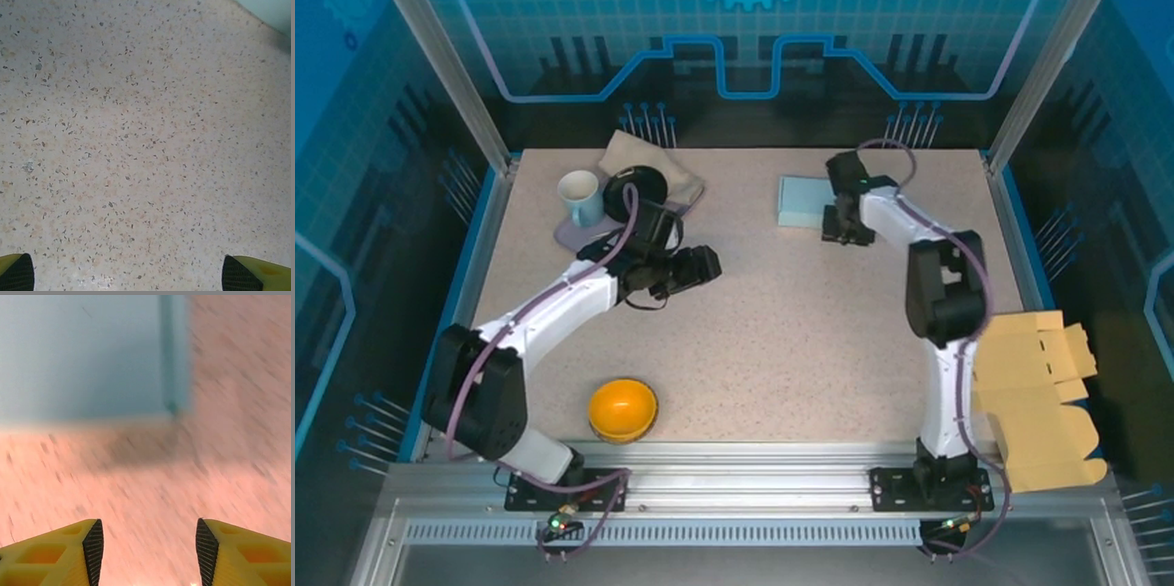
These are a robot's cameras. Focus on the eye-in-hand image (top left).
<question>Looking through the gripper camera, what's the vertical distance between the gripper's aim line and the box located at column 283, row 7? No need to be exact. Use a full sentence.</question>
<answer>Relative to where the jaws point in the wrist view, the box located at column 283, row 7 is 9 cm up.</answer>
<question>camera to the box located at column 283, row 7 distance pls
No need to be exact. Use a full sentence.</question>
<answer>From where the picture was taken, the box located at column 283, row 7 is about 29 cm away.</answer>
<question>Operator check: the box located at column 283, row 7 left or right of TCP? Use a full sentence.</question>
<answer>Relative to the gripper, the box located at column 283, row 7 is on the right.</answer>
